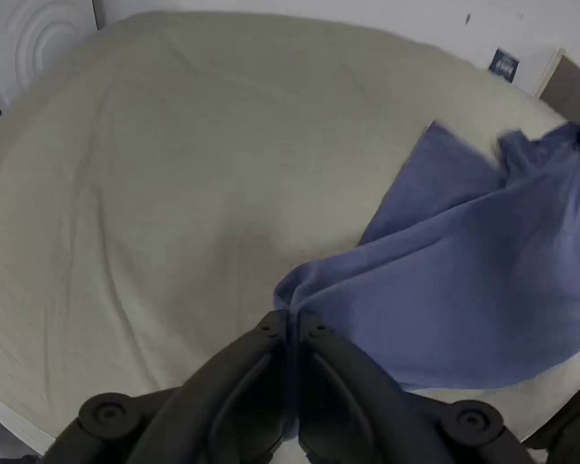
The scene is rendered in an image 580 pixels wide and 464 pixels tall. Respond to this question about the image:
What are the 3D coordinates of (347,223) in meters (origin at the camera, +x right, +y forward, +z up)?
(0.054, 0.236, 0.007)

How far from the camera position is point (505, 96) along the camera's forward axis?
580mm

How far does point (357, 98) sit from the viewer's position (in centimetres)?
35.7

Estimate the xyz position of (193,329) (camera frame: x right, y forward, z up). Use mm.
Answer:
(-72, 175, -74)

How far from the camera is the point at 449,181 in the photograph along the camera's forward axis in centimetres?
27.1

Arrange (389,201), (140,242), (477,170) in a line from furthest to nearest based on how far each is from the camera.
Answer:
(477,170), (389,201), (140,242)

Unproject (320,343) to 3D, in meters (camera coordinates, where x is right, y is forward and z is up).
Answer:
(0.011, 0.087, -0.041)

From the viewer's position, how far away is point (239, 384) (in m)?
0.067

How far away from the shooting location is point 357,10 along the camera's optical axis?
699 millimetres

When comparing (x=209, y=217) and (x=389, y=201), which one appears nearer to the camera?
(x=209, y=217)

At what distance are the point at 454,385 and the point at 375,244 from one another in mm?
150

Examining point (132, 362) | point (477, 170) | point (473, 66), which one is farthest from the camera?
point (473, 66)

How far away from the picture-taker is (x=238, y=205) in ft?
0.765

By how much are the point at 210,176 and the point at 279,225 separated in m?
0.090

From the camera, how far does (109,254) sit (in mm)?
193

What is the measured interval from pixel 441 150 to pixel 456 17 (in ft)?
3.160

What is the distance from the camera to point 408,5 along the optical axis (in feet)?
2.132

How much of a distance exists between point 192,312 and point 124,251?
0.283 feet

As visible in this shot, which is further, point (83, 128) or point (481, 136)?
point (481, 136)

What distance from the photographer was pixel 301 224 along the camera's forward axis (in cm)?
23.0

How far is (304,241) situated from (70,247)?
22.8 centimetres

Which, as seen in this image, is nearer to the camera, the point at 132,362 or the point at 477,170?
the point at 132,362

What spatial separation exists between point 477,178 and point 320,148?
22.5 cm
